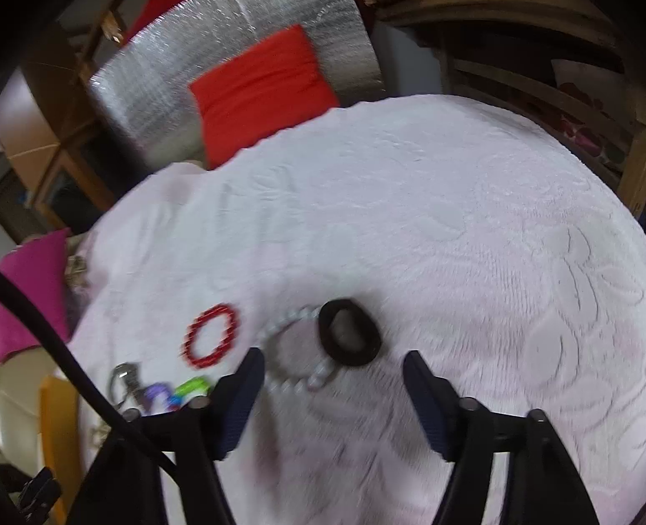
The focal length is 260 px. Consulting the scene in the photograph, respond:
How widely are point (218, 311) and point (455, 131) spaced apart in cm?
37.2

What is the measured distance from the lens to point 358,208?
0.245 meters

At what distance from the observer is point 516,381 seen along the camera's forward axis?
0.108 m

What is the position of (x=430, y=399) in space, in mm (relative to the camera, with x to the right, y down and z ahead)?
(38, 48, 76)

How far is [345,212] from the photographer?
0.809ft

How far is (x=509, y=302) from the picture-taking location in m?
0.139

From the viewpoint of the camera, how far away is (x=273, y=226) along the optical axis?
0.273 meters

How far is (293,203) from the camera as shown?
290mm

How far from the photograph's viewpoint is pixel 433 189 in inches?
9.01

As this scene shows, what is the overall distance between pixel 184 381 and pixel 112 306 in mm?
308

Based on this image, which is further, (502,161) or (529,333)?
(502,161)

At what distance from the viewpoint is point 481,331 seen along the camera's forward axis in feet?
0.448

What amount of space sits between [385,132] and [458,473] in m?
0.395

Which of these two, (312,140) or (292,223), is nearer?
(292,223)

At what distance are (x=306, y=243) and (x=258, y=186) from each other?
17.8 cm

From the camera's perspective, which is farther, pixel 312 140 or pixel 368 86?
pixel 368 86

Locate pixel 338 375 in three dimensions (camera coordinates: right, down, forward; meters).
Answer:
(0.010, 0.071, 0.152)
